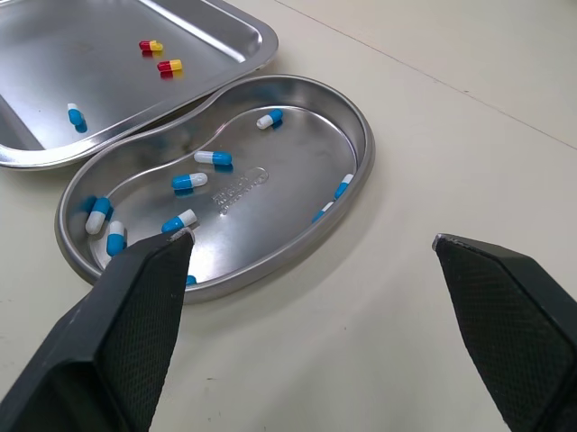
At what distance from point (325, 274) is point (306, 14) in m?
0.27

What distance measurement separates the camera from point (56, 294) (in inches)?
6.50

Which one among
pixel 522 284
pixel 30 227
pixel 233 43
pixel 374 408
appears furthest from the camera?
pixel 233 43

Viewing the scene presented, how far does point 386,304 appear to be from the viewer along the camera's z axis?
161 mm

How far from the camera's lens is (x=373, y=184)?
20.5 centimetres

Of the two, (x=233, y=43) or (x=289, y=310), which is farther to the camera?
(x=233, y=43)

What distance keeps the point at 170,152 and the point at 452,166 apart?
0.565ft

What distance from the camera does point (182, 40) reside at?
0.990 ft

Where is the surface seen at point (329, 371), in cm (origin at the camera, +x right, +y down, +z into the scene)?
(1.6, 6.4, 14.4)

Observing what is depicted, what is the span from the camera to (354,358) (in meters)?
0.15

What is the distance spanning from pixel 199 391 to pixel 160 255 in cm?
8.8

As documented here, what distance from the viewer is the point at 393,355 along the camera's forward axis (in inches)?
5.79

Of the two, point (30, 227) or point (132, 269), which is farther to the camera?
point (30, 227)

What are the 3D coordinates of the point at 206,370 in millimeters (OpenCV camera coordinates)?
(-35, 63, 145)

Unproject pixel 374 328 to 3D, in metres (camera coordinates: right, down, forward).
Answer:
(0.037, 0.049, 0.155)

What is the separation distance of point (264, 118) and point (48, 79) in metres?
0.17

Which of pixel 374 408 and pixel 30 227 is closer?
pixel 374 408

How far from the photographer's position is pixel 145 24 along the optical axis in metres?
0.32

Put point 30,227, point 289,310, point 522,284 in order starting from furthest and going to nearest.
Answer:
point 30,227 > point 289,310 > point 522,284

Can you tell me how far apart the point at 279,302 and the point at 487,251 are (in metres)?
0.10

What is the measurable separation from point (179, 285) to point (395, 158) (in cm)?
16.6

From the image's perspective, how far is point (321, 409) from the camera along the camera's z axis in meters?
0.14

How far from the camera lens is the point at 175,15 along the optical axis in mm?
318
